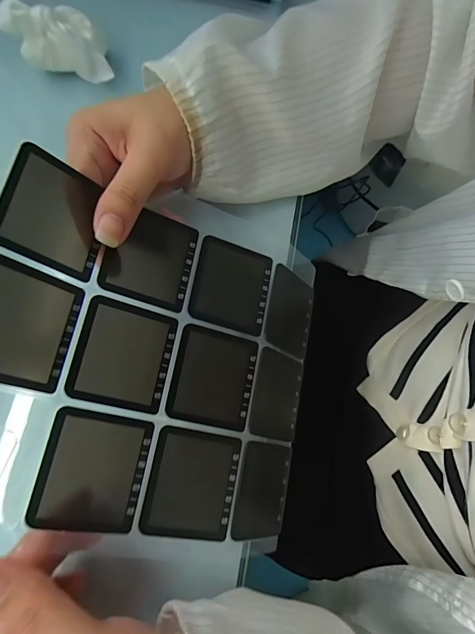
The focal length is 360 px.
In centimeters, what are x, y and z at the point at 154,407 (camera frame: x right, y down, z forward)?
(-4.6, 4.9, 19.6)

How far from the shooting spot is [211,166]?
0.227m

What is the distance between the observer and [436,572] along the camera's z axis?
0.817ft

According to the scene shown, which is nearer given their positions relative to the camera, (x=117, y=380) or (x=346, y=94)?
(x=117, y=380)

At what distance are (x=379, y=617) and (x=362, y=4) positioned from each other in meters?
0.489

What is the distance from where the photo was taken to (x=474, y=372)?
0.261 metres

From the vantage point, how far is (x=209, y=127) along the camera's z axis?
0.696 feet

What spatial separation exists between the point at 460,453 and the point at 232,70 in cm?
30.7

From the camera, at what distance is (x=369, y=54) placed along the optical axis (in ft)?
0.799

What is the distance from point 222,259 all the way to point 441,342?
0.748 feet

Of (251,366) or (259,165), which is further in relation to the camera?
(259,165)

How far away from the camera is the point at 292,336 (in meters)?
0.337

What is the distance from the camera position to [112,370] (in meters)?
0.190

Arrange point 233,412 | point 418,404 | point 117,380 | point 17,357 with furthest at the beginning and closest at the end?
1. point 418,404
2. point 233,412
3. point 117,380
4. point 17,357

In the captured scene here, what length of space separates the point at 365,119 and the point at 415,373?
218 mm

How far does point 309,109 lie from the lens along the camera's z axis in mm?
239

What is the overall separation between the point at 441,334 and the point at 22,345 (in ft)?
1.096

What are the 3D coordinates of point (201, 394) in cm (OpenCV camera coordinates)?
(-2.1, 4.6, 21.0)

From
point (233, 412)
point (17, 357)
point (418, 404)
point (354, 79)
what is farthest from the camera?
point (418, 404)

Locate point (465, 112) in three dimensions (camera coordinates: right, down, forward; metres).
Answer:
(0.161, -0.145, 0.271)

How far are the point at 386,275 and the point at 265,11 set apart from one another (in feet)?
0.853

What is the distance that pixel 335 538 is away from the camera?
1.303 feet

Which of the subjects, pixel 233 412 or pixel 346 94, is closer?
pixel 233 412
